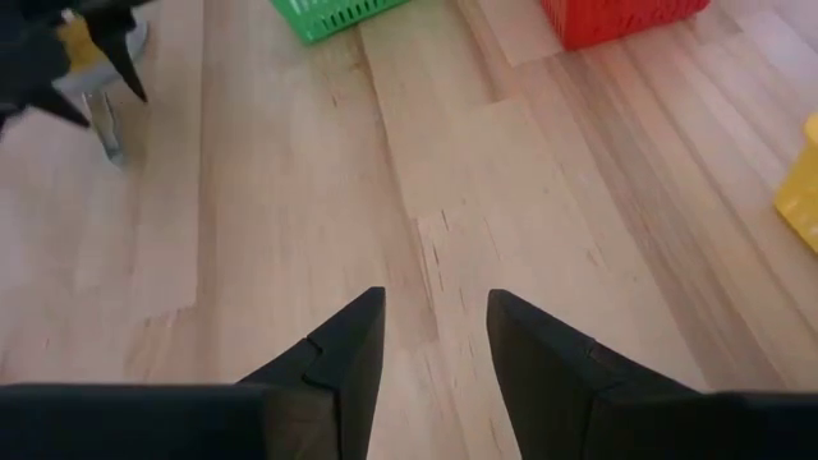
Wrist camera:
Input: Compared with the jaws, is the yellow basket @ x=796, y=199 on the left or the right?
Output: Right
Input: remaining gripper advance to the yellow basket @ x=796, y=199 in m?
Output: 0.088 m
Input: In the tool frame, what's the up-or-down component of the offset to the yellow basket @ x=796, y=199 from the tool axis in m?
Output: 0.003 m up
